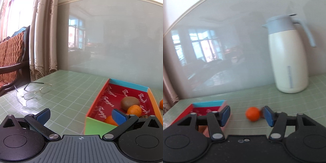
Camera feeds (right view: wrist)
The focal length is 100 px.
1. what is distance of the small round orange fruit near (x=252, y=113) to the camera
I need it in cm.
about 24.1cm
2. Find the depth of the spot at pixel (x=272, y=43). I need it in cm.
about 29.3cm
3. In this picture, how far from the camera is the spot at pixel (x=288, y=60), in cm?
about 27.3cm
